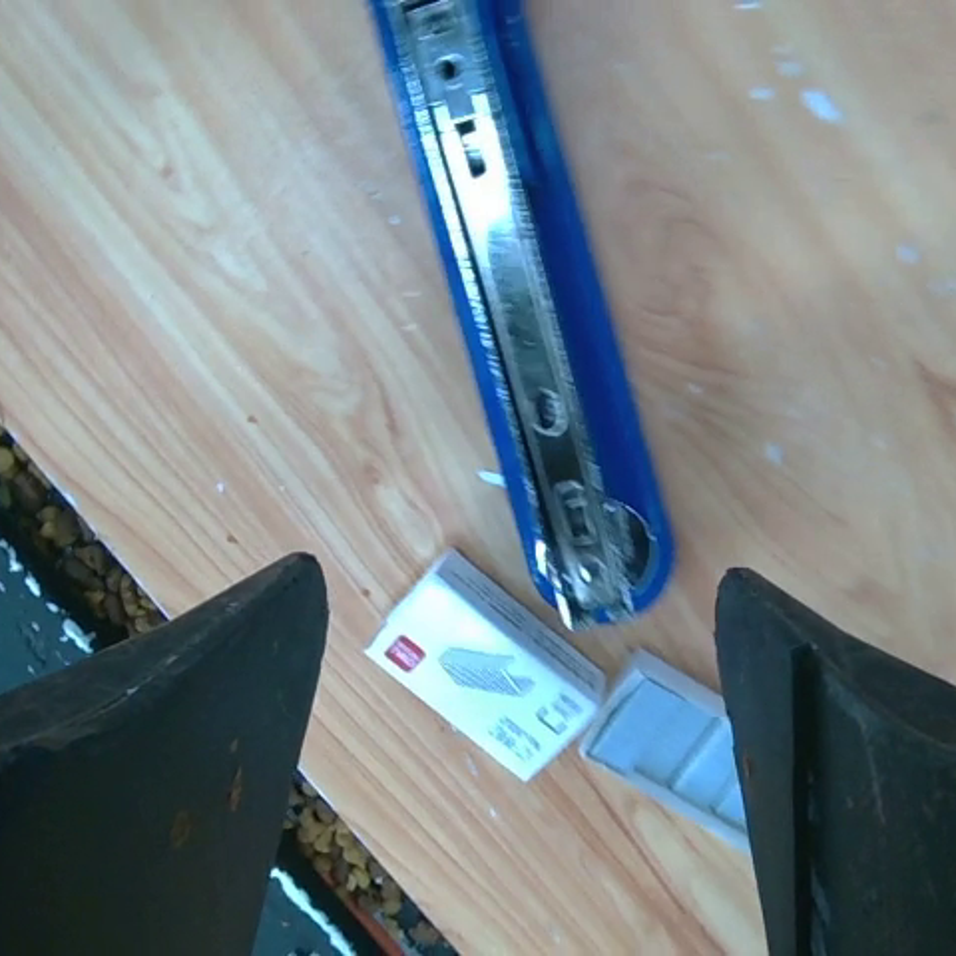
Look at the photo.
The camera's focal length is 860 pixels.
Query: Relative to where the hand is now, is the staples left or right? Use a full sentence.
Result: In the photo, the staples is found to the right of the gripper.
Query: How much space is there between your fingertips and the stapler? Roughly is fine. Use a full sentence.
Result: The stapler sits 6 cm from the gripper's fingertips.
